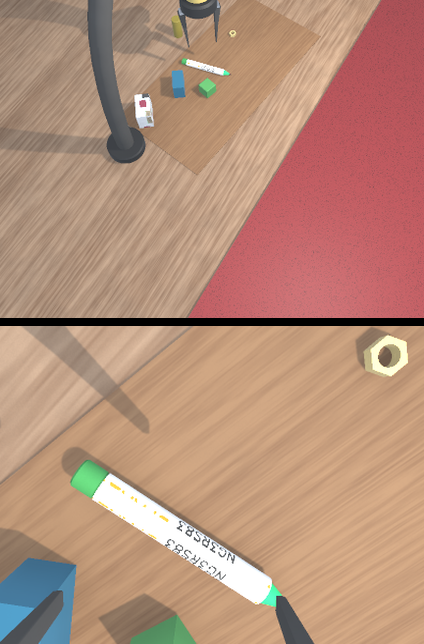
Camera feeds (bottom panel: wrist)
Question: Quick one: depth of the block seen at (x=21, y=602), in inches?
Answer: 6.5 inches

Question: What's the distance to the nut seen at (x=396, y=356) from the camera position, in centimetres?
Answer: 17.5 centimetres

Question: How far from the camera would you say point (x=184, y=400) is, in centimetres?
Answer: 18.3 centimetres

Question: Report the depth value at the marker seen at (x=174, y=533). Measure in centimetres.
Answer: 18.4 centimetres

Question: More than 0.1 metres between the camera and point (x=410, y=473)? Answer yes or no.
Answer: yes

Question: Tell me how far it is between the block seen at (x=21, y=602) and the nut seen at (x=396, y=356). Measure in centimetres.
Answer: 20.7 centimetres

